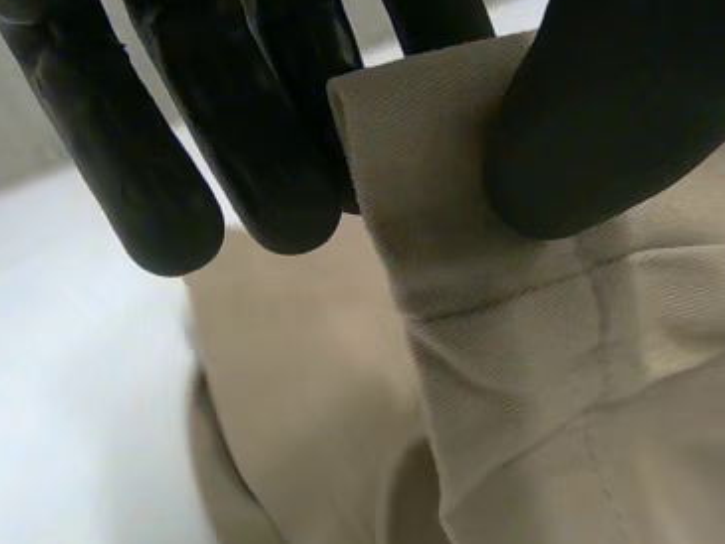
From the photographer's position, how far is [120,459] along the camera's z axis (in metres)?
0.301

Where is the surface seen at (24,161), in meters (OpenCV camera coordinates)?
(-0.274, -0.090, 0.636)

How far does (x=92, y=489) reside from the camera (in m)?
0.291

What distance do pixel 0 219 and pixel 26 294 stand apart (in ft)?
0.523

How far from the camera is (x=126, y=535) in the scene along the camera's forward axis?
10.49 inches

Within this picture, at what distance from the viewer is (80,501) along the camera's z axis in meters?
0.288

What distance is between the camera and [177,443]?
0.991 ft

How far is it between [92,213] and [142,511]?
30.5cm

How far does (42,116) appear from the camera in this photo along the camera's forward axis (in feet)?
2.052

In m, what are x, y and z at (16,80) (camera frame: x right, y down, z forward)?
(-0.269, -0.150, 0.608)

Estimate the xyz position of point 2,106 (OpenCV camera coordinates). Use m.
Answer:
(-0.283, -0.131, 0.614)

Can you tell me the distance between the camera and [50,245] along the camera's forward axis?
50.4 centimetres

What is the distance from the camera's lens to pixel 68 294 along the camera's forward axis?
0.435m

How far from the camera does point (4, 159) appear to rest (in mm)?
631
